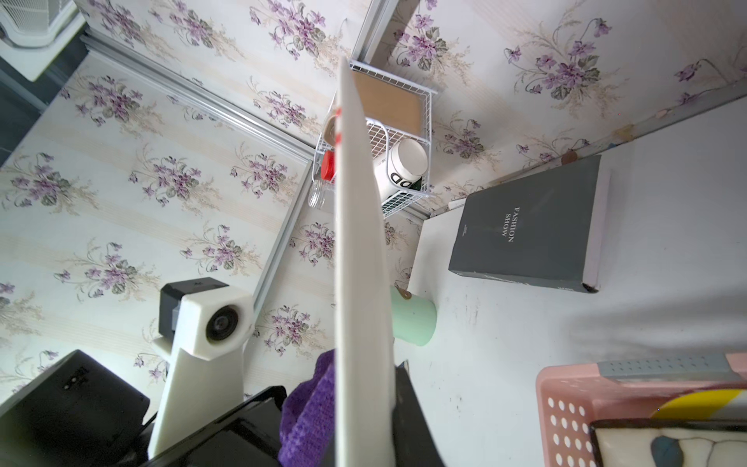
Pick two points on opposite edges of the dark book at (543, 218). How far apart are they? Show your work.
Real span ≈ 26.4 cm
Endpoints: (463, 209), (604, 225)
Span in pixels = √((604 - 463)² + (225 - 209)²) = 142 px
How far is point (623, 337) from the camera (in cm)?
30.1
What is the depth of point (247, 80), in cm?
59.9
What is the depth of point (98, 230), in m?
0.573
